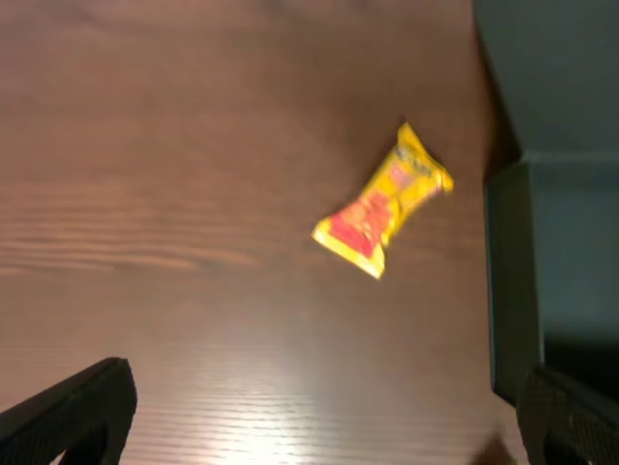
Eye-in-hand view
### Between the spot at pixel [290, 60] and the spot at pixel [513, 293], what's closest to the camera?
A: the spot at pixel [513, 293]
B: the spot at pixel [290, 60]
A

### What's the depth of the spot at pixel [458, 403] in this frame?
A: 27 in
B: 14 in
B

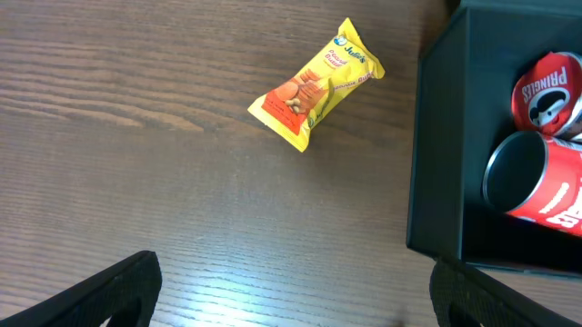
### What's the depth of the spot at pixel [82, 151] in this frame?
A: 19 in
B: 6 in
C: 11 in
C

